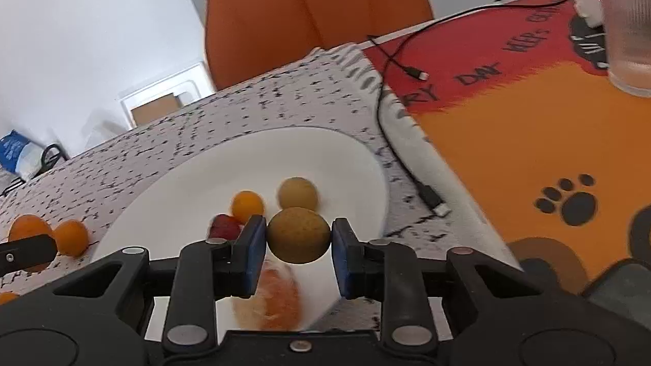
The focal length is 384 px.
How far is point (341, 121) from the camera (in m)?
0.351
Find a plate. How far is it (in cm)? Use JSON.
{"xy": [198, 190], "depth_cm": 29.1}
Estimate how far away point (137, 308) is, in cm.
7.5
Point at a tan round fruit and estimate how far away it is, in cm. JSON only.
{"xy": [297, 192], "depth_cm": 24.2}
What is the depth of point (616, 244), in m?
0.146
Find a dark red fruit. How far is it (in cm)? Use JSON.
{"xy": [224, 227], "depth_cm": 23.5}
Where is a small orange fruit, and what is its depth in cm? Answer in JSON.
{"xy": [246, 204], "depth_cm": 24.9}
